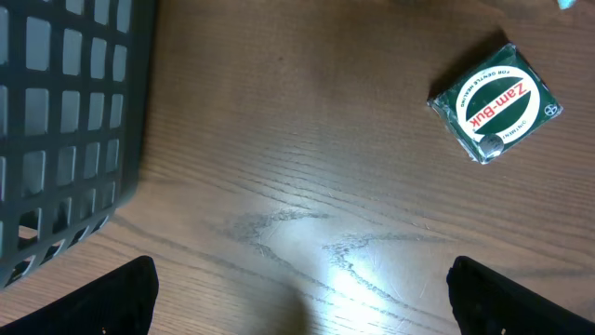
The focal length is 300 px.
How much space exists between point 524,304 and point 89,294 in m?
0.097

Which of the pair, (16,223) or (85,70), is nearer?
(16,223)

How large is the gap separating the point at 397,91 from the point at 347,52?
53 mm

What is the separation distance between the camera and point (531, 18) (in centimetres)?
22.3

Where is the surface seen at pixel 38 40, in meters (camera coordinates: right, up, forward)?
(-0.138, 0.068, 0.158)

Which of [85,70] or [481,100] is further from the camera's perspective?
[481,100]

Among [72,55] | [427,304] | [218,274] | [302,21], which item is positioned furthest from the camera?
[218,274]

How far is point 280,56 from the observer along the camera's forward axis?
0.259 metres

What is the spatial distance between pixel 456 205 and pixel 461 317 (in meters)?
0.188

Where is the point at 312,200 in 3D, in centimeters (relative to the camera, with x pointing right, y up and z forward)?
(1.2, -2.9, 27.6)

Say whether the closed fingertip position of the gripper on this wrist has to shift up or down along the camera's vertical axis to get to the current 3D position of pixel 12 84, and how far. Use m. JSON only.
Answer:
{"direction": "up", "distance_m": 0.075}

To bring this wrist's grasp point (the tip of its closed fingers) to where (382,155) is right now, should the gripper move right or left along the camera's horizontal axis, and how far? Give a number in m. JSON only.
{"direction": "right", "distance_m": 0.072}

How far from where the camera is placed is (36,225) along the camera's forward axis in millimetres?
182

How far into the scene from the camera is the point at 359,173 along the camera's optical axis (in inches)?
10.42

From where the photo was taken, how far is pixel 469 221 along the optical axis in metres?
0.255

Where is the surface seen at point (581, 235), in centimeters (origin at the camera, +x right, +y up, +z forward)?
(22.8, -5.5, 24.2)

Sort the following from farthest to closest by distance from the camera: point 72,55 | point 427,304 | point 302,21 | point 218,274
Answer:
point 218,274, point 427,304, point 302,21, point 72,55

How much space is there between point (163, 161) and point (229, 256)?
0.374ft

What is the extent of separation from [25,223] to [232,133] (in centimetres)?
15.7

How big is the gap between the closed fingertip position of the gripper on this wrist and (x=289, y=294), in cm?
22.0

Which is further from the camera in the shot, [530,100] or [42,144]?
[530,100]

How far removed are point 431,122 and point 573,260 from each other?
0.162m

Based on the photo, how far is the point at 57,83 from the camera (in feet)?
0.576

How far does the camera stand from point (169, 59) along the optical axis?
277mm

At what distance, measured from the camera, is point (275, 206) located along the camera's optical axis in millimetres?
283

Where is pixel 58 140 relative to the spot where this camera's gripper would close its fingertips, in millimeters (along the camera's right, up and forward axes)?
(-148, 51, 88)

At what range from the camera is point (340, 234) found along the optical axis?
10.89 inches
